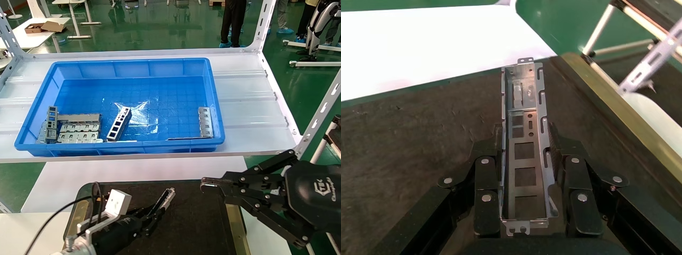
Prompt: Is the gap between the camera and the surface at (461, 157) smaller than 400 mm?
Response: Yes

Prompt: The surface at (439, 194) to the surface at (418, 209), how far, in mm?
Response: 11

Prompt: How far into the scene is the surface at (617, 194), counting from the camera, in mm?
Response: 96

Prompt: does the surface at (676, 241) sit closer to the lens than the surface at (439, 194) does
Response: Yes

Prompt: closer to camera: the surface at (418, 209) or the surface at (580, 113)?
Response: surface at (418, 209)

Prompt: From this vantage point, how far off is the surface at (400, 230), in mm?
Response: 79

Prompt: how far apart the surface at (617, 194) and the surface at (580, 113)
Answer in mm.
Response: 250

